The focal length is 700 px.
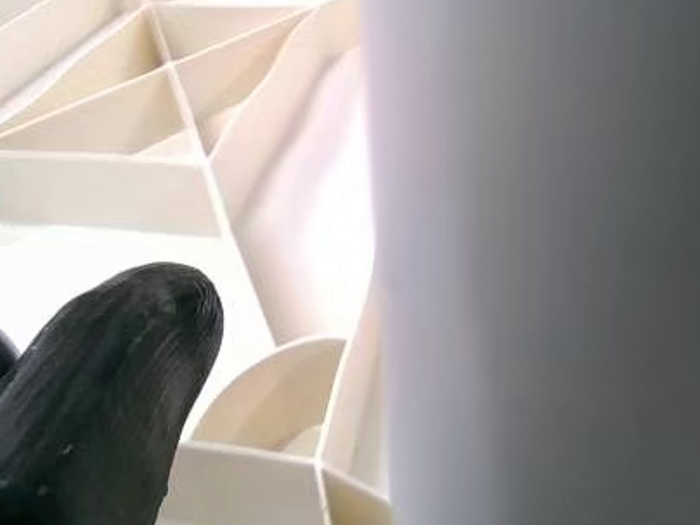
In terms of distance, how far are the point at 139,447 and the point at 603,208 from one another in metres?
0.052

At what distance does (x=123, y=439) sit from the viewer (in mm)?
70

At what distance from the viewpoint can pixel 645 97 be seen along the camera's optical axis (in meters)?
0.041

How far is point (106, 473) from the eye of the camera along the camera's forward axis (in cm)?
6.7

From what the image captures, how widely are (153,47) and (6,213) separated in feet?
0.472

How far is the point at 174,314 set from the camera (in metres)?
0.081

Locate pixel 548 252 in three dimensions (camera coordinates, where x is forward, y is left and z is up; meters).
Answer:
(0.046, -0.013, 0.001)

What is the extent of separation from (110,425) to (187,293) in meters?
0.021

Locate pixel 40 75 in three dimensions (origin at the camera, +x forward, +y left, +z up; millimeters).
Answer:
(354, 158, 96)

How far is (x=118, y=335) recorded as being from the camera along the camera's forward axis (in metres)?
0.074

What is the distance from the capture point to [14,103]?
1.093 ft

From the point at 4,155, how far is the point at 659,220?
249 mm

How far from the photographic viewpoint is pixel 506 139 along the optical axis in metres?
0.046

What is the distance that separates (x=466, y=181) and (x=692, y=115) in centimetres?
1.5

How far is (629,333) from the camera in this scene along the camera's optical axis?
47mm

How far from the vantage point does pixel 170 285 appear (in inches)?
3.32

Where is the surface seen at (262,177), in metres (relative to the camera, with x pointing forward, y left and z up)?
(0.264, 0.033, 0.032)
